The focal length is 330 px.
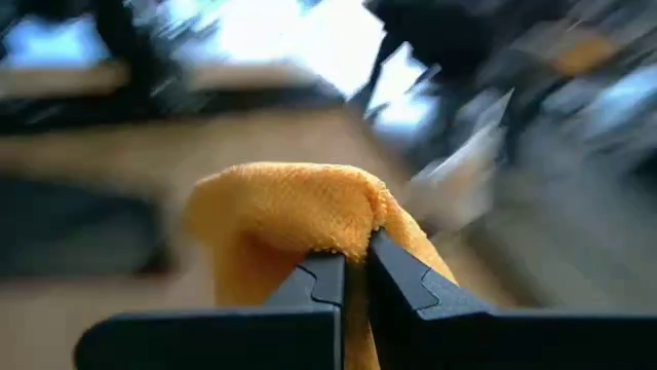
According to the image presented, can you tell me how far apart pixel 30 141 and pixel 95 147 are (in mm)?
78

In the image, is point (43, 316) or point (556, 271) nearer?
point (43, 316)

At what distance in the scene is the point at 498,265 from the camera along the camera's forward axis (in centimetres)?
44.6

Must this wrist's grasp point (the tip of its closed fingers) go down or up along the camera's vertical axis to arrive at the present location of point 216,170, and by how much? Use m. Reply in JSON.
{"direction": "up", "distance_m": 0.041}

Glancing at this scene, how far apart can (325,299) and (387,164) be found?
511 millimetres

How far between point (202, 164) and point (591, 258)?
5.869 feet

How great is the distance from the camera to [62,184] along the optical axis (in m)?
0.403

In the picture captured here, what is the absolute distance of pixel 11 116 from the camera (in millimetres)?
419

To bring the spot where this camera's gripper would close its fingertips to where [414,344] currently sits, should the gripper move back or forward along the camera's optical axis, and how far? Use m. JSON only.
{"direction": "back", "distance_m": 0.055}

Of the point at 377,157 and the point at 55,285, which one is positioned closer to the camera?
the point at 55,285

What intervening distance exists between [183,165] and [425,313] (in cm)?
46.8

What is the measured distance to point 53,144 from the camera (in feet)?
1.457

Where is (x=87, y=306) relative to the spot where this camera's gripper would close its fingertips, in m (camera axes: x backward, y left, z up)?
(-0.206, 0.244, -0.098)

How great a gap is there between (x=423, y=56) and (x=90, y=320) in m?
1.063

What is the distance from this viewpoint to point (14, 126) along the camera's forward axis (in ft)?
1.402

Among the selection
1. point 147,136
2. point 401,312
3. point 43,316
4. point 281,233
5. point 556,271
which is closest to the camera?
point 401,312

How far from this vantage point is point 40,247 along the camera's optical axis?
0.346 m

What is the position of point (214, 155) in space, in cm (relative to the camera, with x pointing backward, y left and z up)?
(-49.2, 17.2, 4.4)

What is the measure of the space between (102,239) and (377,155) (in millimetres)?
410

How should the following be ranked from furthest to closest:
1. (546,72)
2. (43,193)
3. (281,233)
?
1. (546,72)
2. (43,193)
3. (281,233)

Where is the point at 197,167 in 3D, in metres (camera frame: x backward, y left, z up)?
(-0.468, 0.188, 0.026)

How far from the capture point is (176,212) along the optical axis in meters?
0.409

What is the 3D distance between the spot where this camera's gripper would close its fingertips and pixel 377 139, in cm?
51.4

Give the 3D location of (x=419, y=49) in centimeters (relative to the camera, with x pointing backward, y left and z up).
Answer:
(-105.5, -28.6, 43.3)

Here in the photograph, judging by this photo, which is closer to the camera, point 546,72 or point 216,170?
point 216,170

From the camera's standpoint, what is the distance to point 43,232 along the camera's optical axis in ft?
1.172

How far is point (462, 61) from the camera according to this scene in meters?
1.058
